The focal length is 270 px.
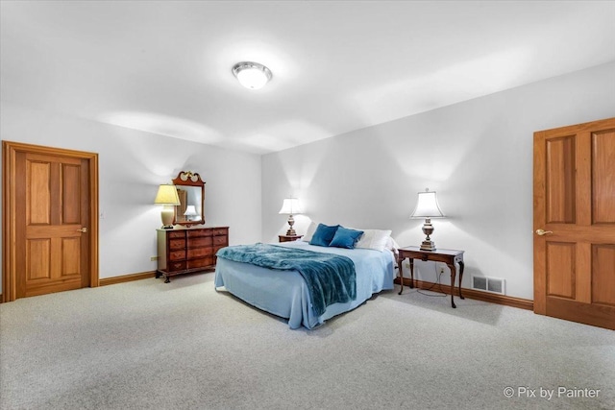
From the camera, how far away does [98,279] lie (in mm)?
4195

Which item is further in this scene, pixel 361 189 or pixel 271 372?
pixel 361 189

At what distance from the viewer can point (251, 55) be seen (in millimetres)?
2551

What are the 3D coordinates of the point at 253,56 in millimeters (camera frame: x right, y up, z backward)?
(-520, 1425, -2568)

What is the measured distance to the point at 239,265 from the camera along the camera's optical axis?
348 cm

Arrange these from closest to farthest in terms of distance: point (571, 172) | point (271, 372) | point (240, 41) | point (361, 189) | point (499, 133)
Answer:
point (271, 372)
point (240, 41)
point (571, 172)
point (499, 133)
point (361, 189)

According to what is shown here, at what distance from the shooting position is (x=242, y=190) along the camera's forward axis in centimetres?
627

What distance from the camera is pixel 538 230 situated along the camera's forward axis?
9.61 ft

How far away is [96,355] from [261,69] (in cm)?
294

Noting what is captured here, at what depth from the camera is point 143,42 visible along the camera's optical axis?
2.34 meters

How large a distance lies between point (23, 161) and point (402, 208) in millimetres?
5468

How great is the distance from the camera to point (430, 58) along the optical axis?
2.64m

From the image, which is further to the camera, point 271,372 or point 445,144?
point 445,144

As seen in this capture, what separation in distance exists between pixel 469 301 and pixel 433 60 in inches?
113

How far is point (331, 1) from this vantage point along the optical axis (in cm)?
194

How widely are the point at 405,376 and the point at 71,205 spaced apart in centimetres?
498

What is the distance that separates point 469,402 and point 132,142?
546cm

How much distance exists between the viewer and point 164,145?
16.4ft

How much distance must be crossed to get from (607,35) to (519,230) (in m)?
1.98

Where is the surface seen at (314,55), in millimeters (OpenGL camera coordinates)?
(69, 1437, -2572)

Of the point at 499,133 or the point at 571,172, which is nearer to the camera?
the point at 571,172

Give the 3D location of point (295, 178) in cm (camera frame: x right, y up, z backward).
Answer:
(-26, 59, -588)

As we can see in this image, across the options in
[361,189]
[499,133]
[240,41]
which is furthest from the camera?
[361,189]
